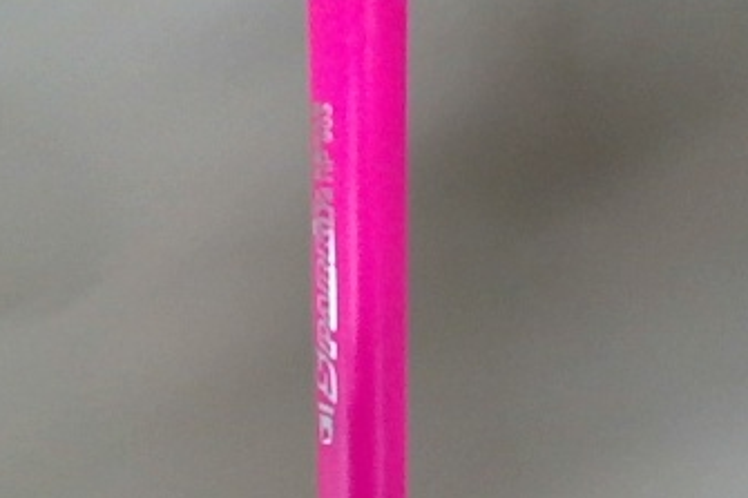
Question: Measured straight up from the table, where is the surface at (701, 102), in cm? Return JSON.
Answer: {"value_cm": 0.0}

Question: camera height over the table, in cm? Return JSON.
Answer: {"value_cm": 32.7}

